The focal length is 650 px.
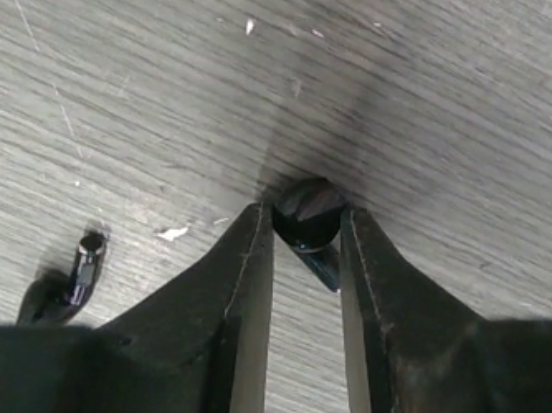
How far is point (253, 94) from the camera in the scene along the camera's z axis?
133mm

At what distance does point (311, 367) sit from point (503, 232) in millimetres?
67

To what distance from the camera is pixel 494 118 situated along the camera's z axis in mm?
129

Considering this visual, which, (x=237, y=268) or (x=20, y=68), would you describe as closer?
(x=237, y=268)

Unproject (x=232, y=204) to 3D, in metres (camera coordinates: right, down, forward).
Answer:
(-0.010, -0.001, 0.152)

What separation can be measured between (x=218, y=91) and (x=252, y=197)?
28 millimetres

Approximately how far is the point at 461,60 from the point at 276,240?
0.202ft

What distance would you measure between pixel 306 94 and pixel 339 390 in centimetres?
9.4

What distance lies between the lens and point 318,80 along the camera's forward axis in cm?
12.9

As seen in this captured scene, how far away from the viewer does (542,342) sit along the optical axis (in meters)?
0.033

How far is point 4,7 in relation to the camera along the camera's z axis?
0.129 m

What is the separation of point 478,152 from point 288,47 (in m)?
0.046

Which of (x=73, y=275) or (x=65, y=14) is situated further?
(x=73, y=275)

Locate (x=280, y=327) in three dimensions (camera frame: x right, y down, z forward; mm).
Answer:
(1, 32, 175)

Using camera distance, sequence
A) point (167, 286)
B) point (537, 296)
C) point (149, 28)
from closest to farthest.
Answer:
1. point (167, 286)
2. point (149, 28)
3. point (537, 296)

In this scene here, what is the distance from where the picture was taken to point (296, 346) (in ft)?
0.585

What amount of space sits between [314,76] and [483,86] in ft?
0.111

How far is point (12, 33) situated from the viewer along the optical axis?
0.132 metres

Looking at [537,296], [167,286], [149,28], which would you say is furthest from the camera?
[537,296]

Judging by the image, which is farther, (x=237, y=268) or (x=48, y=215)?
(x=48, y=215)

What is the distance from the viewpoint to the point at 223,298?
0.093 metres

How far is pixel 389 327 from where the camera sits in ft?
0.261

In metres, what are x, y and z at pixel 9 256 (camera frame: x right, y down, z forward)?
(-0.068, 0.012, 0.172)
